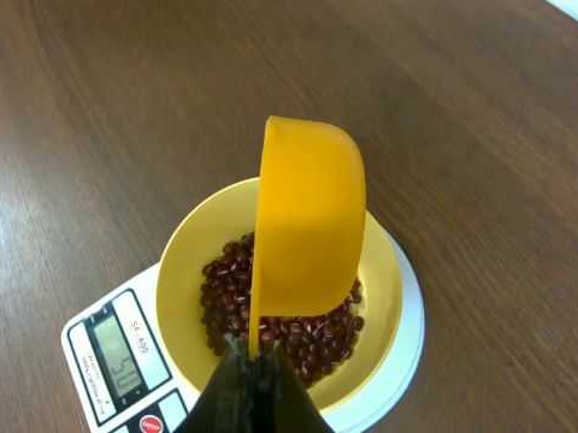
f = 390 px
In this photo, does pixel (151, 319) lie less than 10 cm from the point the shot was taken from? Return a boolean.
False
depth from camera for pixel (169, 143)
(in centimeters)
33.3 cm from the camera.
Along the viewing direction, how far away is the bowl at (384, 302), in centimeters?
Its depth is about 19.8 cm.
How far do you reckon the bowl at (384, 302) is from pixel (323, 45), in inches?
Around 10.4 in.
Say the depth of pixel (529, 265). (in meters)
About 0.269 m.
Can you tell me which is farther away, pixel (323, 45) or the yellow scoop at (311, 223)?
It's pixel (323, 45).
